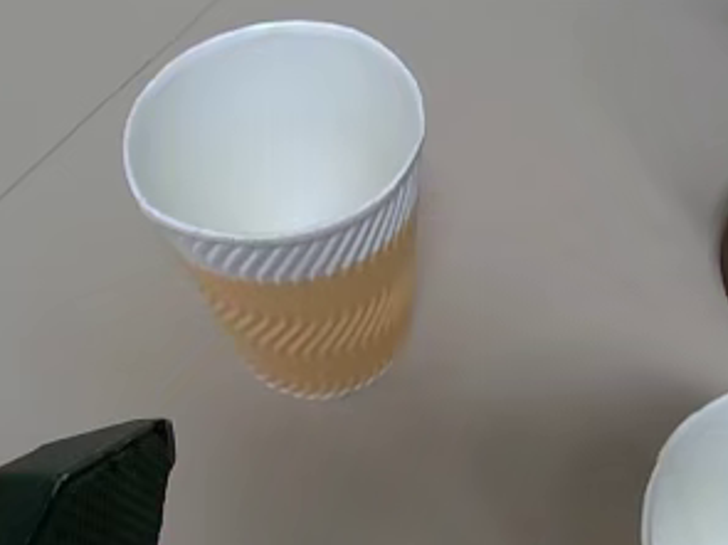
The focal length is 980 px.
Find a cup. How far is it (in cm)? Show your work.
Position in the image: (275, 141)
Opposite edges: (273, 23), (273, 385)
Span in pixels = 385 - 23 = 362 px
Physical span ≈ 9.8 cm
Distance = focal length * physical span / span in pixels = 980 * 9.8 / 362 = 26.5 cm
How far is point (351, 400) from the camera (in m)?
0.289
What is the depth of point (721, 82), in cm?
33.6
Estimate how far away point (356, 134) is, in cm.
25.5
